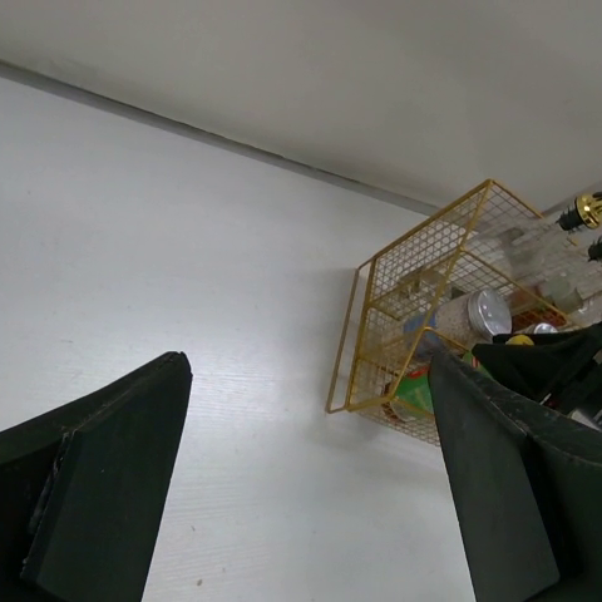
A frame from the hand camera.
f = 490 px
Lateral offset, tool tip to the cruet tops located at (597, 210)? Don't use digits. Right by two hundred fifty-five millimetres.
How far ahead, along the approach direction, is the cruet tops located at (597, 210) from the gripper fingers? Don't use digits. Two hundred seventy millimetres.
